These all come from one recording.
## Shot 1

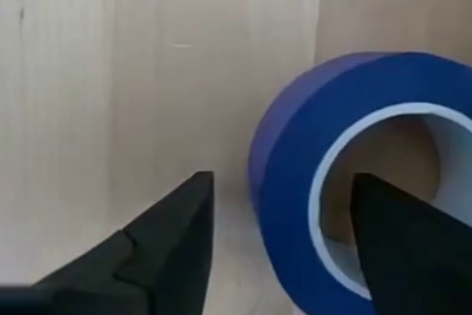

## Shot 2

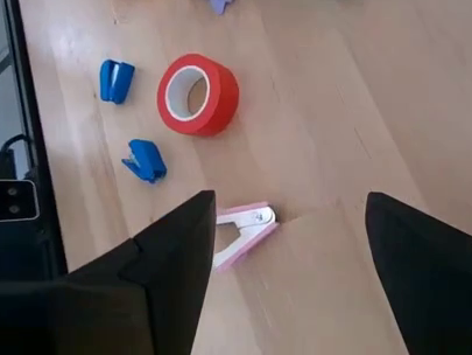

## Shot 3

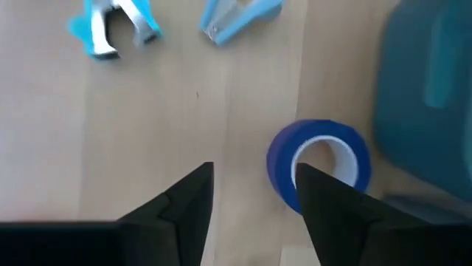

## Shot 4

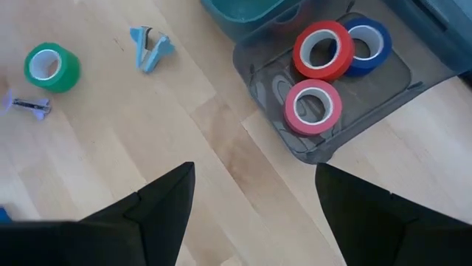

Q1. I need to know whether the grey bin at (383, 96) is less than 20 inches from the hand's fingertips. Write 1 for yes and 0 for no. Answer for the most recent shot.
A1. 1

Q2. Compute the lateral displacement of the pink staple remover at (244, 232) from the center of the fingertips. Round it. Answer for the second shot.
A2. left 1 inch

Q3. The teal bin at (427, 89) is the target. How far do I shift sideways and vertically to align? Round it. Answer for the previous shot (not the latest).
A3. right 3 inches; up 1 inch

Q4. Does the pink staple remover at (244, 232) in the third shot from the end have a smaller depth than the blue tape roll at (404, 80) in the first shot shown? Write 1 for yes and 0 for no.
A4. 0

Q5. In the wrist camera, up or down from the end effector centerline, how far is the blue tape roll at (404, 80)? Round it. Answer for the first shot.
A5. up 1 inch

